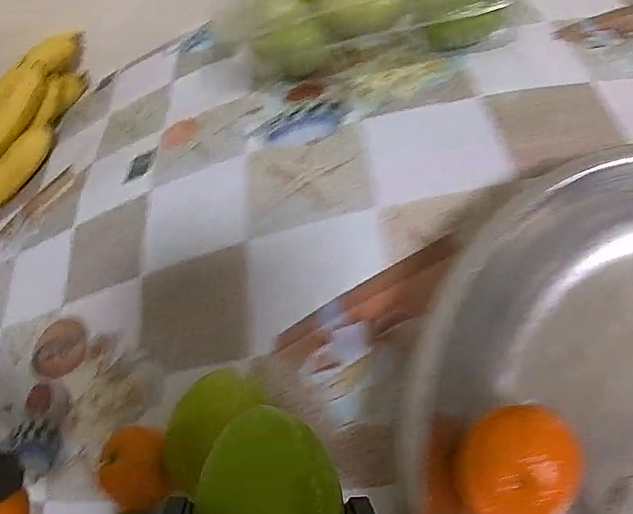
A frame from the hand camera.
**Am I right that pixel 23,191 is closer to the camera than pixel 307,333, or not?
(A) Yes
(B) No**
B

**Estimate depth: pixel 335,169.
(A) 13.7 centimeters
(B) 7.4 centimeters
(C) 25.3 centimeters
(D) 46.7 centimeters**
C

**Okay, pixel 436,177 versus pixel 79,190: which one's closer to the camera?
(A) pixel 436,177
(B) pixel 79,190**
A

